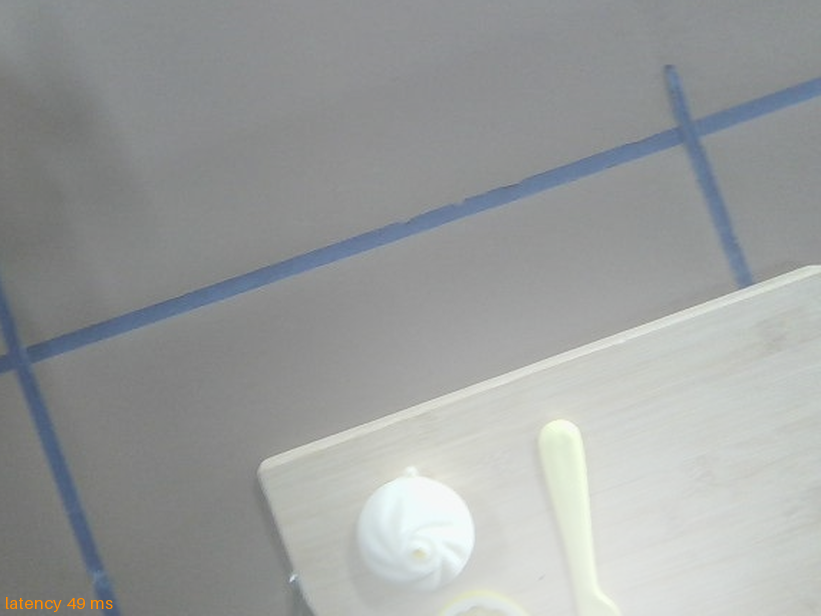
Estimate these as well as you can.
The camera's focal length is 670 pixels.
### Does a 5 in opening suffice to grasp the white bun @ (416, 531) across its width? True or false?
true

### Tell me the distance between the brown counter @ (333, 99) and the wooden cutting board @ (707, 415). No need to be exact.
about 10 in

